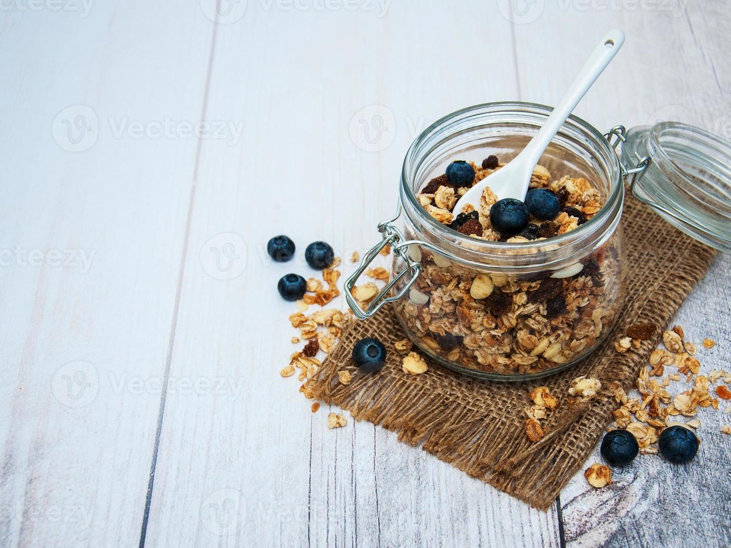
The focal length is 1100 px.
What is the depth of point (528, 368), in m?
0.498
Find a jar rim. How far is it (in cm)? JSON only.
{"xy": [517, 246], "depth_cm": 45.6}
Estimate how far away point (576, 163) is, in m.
0.533
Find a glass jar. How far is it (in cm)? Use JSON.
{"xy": [501, 275], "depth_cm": 46.8}
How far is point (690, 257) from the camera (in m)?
0.548
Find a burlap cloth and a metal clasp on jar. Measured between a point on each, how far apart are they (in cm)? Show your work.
Burlap cloth: pixel (500, 407), depth ≈ 49.8 cm
Metal clasp on jar: pixel (371, 254), depth ≈ 48.9 cm
Difference across the image ≈ 9.0 cm
Depth difference = 49.8 − 48.9 = 0.9 cm
Straight-line distance = √(difference across the image² + depth difference²) = √(9.0² + 0.9²) = 9.0 cm
